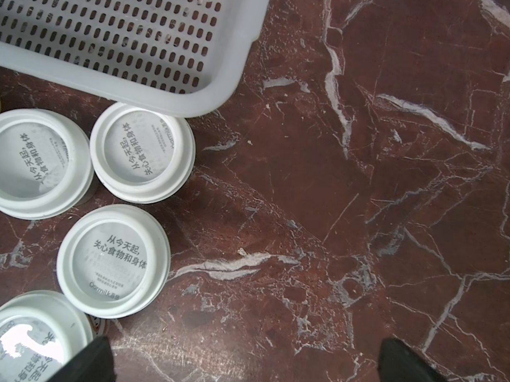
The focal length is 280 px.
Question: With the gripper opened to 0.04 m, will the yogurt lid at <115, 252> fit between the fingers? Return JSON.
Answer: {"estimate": false}

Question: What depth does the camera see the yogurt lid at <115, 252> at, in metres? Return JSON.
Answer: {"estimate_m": 0.194}

